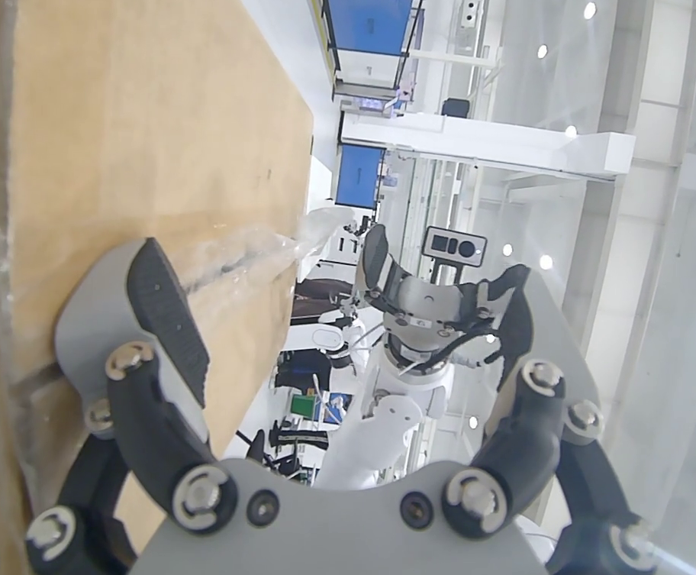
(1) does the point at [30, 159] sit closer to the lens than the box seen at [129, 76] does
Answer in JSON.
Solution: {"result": true}
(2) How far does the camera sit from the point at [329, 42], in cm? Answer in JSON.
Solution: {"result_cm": 435.4}
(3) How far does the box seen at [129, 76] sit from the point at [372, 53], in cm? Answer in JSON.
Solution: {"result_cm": 537.5}
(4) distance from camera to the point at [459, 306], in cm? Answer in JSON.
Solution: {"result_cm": 32.6}
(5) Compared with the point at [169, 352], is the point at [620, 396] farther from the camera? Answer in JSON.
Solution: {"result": true}
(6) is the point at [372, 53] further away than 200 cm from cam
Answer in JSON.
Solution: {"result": true}
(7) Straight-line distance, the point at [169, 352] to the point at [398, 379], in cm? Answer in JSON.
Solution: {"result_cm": 34.3}
